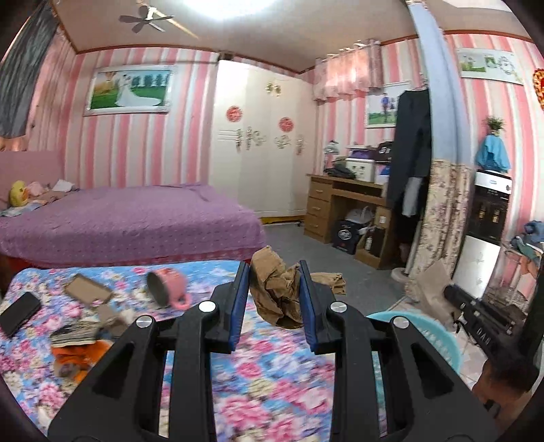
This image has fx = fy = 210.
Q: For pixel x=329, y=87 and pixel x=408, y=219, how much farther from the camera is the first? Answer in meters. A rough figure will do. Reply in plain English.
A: 0.9 metres, approximately.
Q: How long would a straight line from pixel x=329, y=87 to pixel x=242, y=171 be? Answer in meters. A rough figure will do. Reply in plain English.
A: About 1.7 metres apart.
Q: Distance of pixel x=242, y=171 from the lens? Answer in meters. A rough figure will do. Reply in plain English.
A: I'd say 2.5 metres.
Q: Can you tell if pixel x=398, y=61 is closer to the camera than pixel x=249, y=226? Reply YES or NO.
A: NO
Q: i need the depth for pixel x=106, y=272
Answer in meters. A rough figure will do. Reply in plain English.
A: Approximately 0.4 metres.
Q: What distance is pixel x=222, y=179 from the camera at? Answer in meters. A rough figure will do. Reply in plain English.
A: Looks like 2.4 metres.
